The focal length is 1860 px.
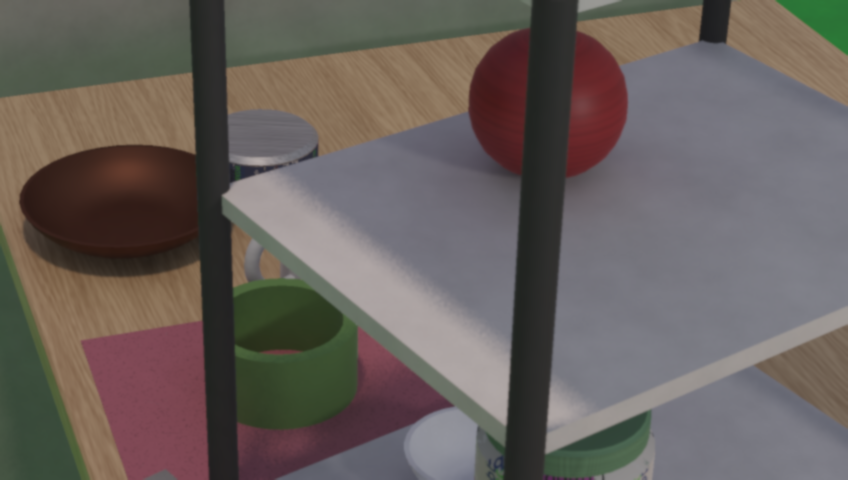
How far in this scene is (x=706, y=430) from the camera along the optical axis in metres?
1.098

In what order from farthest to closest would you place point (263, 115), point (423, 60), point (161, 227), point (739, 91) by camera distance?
point (423, 60)
point (263, 115)
point (161, 227)
point (739, 91)

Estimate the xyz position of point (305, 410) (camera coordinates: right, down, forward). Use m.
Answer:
(-0.070, 0.101, 1.102)

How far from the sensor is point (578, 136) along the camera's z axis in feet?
2.974

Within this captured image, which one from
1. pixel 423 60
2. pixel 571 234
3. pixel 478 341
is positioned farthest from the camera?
pixel 423 60

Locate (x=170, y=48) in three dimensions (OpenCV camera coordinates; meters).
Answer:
(-0.216, -0.163, 1.588)

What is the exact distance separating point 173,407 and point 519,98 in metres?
0.340

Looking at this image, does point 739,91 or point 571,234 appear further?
point 739,91

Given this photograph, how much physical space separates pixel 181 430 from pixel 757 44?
0.716m

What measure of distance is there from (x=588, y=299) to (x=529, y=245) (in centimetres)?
15.6

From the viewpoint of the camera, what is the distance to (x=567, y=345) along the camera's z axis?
2.681 feet

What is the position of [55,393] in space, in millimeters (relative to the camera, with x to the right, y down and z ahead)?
(-230, 96, 1160)

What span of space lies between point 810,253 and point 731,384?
26.2cm

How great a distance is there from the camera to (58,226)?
129.0cm

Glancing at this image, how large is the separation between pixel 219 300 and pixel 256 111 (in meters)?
0.453

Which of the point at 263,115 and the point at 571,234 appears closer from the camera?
the point at 571,234

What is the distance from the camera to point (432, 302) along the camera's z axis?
84.4 cm

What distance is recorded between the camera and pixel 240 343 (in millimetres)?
1162

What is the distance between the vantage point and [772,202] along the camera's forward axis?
93.3 centimetres

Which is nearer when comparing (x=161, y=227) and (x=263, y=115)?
(x=161, y=227)

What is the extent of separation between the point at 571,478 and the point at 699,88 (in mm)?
300

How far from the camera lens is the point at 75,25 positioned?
1.547 metres

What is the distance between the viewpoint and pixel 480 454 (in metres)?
0.855
